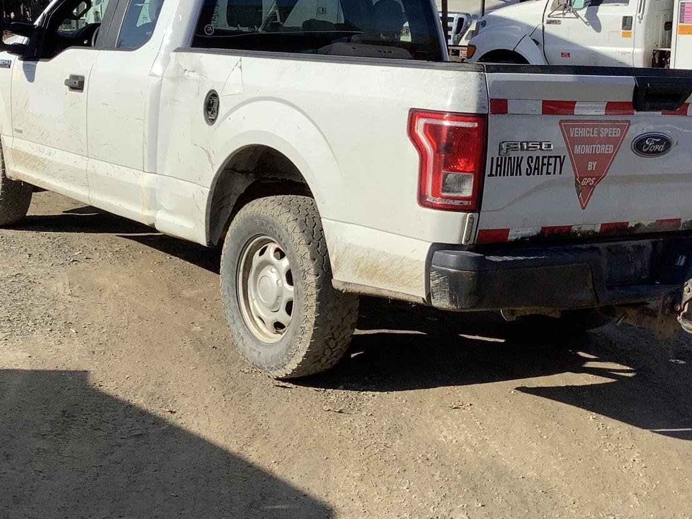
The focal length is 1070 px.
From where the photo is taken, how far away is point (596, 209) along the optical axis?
4.41 m

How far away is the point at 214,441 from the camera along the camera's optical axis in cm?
443

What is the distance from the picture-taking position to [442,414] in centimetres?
481

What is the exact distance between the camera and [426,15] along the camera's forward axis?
6.45 m

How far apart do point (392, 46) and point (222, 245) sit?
1518 mm

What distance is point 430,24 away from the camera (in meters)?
6.44

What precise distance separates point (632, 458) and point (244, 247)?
78.6 inches

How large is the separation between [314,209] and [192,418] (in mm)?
1061

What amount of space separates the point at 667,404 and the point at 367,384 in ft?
4.56

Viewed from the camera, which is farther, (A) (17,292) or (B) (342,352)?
(A) (17,292)

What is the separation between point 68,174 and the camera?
6.56 metres

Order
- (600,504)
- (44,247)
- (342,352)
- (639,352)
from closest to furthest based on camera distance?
(600,504)
(342,352)
(639,352)
(44,247)

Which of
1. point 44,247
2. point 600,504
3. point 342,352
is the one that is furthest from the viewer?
point 44,247

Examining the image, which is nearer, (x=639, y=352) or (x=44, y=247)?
(x=639, y=352)

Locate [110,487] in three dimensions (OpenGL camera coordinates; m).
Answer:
(-0.88, -0.85, -3.99)

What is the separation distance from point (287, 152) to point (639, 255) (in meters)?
1.57

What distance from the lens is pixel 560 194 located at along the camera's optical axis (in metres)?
4.27

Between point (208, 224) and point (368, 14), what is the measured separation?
1.69m

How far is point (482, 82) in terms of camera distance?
3.95 meters

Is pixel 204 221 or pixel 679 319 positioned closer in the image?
pixel 679 319

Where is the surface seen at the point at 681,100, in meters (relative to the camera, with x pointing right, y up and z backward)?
(1.39, 0.66, -4.52)

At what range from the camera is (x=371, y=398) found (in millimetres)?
4984

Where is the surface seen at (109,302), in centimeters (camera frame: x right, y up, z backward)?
(-137, -25, -618)
